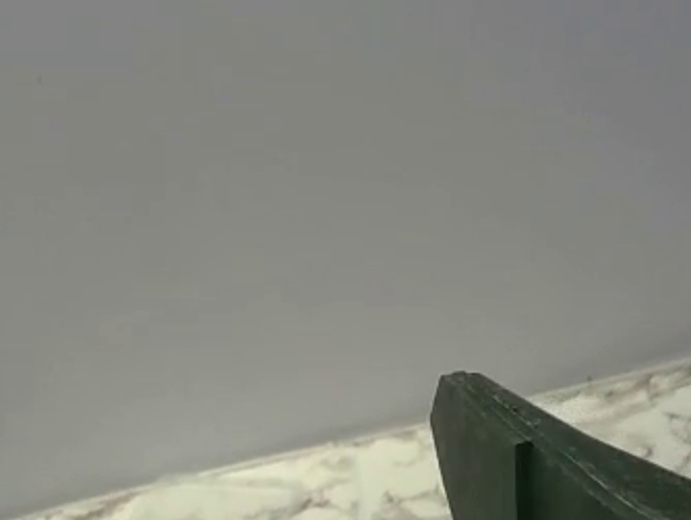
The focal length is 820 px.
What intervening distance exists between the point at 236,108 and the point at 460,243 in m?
0.24

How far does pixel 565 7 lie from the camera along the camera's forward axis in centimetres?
64.6

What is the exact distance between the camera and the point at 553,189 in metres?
0.74

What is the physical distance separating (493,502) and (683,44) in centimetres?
62.5

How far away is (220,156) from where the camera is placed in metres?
0.72

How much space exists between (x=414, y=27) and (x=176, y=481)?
60.0 cm

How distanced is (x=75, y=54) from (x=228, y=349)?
341 mm

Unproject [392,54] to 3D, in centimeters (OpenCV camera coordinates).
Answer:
(3.5, -16.4, 66.8)

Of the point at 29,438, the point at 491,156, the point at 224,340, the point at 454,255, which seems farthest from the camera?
the point at 29,438

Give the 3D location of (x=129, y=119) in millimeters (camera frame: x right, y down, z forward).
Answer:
(-190, -123, 699)

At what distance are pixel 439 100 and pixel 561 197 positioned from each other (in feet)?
0.48

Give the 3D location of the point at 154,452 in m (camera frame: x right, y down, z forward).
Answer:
(-0.230, 0.231, 0.949)

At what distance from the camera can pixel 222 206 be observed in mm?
750

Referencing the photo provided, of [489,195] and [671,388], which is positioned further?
[671,388]

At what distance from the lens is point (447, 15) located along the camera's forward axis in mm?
649

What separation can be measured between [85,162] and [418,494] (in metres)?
0.46

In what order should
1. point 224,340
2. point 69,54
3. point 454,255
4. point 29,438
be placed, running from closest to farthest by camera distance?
1. point 69,54
2. point 454,255
3. point 224,340
4. point 29,438

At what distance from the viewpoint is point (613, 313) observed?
81.6 cm

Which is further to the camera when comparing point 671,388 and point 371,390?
point 371,390

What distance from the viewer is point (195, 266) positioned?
790mm

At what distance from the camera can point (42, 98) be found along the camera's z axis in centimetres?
68.8

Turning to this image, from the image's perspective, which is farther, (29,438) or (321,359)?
(29,438)

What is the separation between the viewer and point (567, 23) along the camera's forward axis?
654mm
